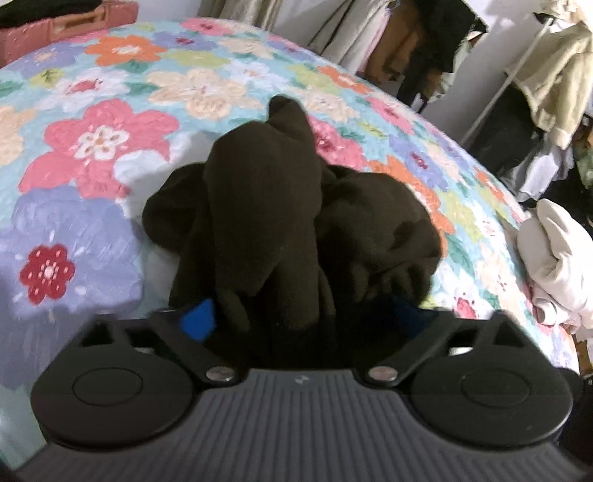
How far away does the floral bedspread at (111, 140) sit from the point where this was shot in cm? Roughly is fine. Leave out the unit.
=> 22
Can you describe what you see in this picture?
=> A crumpled dark brown piece of fabric lies on a colorful flower-patterned cover in front of my gripper, with clothes hanging in the background.
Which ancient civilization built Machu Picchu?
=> The Inca
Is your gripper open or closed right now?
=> Open
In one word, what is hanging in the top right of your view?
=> Clothes
